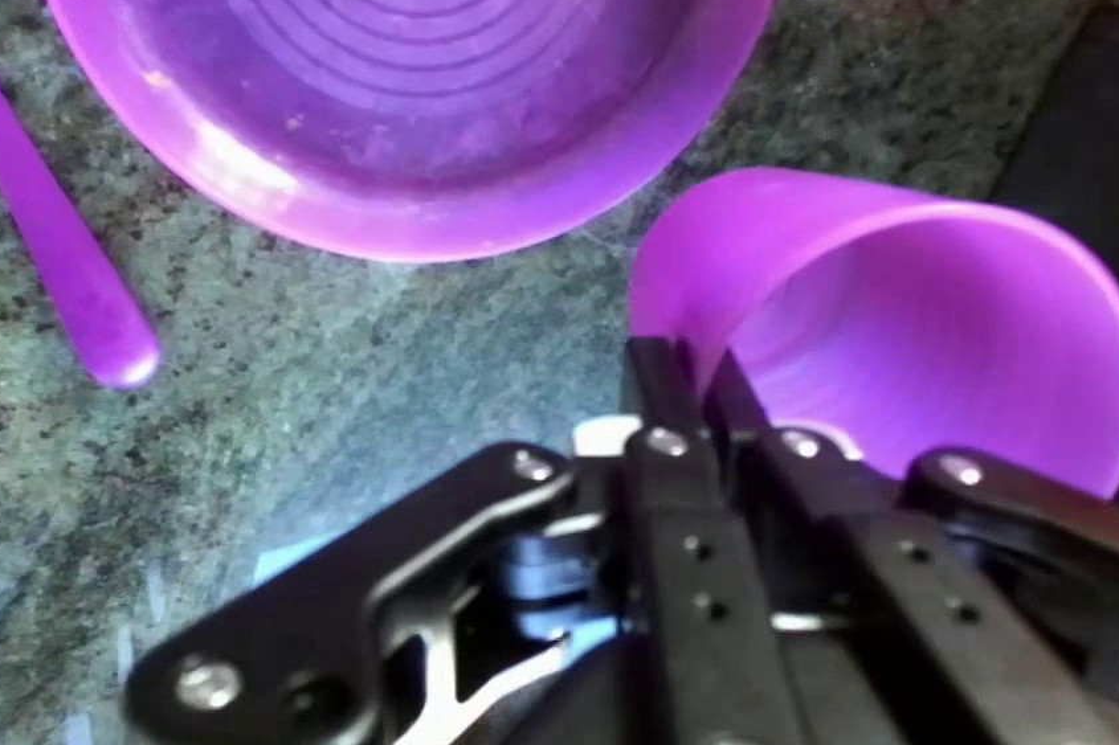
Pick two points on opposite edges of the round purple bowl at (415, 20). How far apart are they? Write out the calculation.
True size ≈ 17.1 cm
Opposite edges: (68, 42), (754, 42)
Apparent size = 754 - 68 = 686 px
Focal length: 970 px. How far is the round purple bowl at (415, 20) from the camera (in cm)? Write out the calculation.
Distance from the camera = focal length × true size / apparent size = 970 × 17.1 / 686 = 24.2 cm
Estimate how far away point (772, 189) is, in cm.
19.4
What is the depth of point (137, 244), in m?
0.28
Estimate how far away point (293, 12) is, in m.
0.26
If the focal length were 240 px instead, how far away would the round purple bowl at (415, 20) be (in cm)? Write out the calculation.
Distance from the camera = focal length × true size / apparent size = 240 × 17.1 / 686 = 6.0 cm
